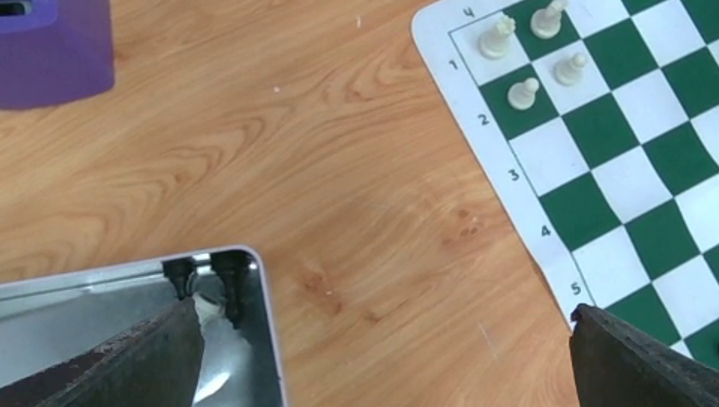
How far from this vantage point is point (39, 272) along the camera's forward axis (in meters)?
0.35

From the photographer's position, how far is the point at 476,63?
1.275 ft

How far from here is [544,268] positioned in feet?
1.19

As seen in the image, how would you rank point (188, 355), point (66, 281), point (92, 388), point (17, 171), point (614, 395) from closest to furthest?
point (92, 388) → point (614, 395) → point (188, 355) → point (66, 281) → point (17, 171)

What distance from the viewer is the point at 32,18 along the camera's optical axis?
30.8cm

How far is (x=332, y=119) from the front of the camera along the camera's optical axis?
376mm

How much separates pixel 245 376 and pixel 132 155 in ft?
0.44

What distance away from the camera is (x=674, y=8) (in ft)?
1.33

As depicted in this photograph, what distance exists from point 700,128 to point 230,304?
0.30 m

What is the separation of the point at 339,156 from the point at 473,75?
94 mm

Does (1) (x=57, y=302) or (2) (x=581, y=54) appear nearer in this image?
(1) (x=57, y=302)

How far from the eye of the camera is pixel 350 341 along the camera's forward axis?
34.8 centimetres

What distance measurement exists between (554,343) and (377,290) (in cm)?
10.4

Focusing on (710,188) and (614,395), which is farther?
(710,188)

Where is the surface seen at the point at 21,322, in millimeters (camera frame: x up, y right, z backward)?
(-62, -174, -339)

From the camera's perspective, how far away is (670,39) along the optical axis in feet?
1.31

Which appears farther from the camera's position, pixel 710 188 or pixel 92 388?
pixel 710 188

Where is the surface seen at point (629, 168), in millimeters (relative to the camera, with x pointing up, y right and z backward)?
(20, 161, -379)

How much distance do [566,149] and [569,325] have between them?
0.10 metres

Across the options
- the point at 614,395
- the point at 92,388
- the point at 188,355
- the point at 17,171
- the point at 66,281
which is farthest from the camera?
the point at 17,171

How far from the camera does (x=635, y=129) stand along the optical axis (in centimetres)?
38.5

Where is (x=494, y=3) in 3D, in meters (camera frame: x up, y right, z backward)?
(0.121, 0.082, -0.398)
